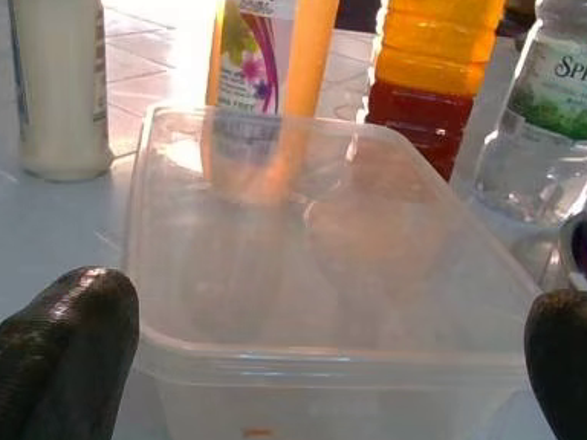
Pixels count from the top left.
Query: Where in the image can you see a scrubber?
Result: This image doesn't seem to have a scrubber in it.
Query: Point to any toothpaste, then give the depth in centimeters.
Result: I can't tell, because I don't see any toothpaste.
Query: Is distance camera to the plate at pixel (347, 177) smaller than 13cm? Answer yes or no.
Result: There isn't a plate in this view.
